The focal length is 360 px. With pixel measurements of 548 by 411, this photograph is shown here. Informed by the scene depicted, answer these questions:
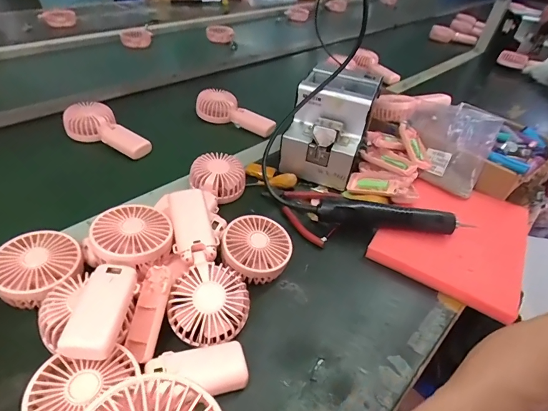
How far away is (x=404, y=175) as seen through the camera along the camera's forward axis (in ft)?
1.872

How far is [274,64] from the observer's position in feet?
3.418

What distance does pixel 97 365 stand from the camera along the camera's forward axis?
1.051ft

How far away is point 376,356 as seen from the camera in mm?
398

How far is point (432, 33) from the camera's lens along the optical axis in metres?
1.274

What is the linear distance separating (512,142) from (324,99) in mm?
360

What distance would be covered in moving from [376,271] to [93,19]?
4.328 feet

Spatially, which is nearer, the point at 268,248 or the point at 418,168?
the point at 268,248

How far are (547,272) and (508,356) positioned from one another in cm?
52.6

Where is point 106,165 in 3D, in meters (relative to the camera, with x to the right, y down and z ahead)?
(-0.352, -0.083, 0.752)

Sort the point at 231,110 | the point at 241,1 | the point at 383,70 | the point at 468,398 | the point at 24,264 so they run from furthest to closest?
the point at 241,1 > the point at 383,70 > the point at 231,110 > the point at 24,264 > the point at 468,398

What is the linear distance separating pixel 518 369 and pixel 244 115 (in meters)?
0.605

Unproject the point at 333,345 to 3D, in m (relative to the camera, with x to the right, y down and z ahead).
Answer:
(0.067, 0.157, 0.403)

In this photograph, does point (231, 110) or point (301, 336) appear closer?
point (301, 336)

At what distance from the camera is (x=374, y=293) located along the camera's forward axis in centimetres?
45.7

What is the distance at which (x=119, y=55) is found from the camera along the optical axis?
3.483 ft

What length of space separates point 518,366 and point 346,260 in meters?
0.222

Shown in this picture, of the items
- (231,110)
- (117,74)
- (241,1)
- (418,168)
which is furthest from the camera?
(241,1)

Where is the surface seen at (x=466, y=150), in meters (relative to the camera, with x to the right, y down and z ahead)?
(0.318, -0.090, 0.591)

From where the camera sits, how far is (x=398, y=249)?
1.662 feet

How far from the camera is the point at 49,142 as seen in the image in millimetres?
694

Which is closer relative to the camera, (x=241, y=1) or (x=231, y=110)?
(x=231, y=110)

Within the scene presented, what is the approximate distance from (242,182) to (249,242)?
0.482ft
